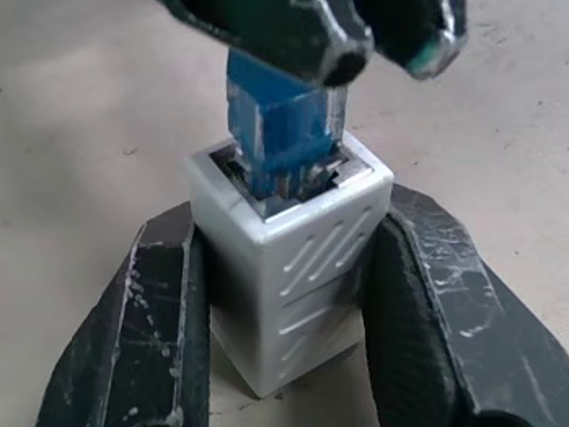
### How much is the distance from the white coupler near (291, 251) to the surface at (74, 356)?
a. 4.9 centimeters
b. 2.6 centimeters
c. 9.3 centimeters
b

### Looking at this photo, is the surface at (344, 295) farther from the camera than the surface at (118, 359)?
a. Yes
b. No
a

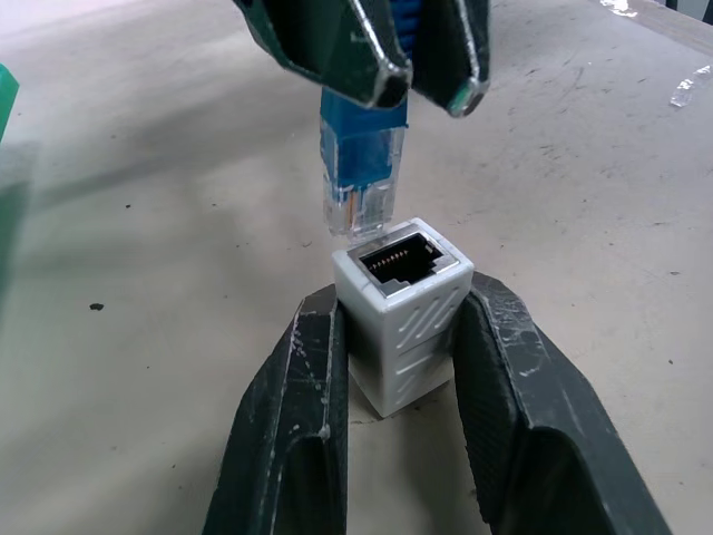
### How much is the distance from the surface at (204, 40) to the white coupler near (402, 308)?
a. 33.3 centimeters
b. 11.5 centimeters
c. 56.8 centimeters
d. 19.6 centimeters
d

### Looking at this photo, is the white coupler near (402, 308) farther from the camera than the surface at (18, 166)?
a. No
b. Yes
a

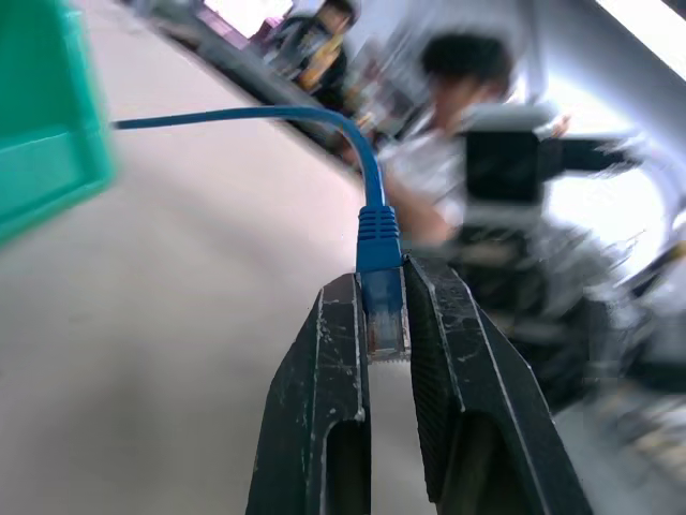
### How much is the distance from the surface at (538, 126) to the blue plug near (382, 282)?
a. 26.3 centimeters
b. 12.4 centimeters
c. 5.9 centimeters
b

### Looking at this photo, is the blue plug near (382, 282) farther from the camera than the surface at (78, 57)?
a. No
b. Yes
a

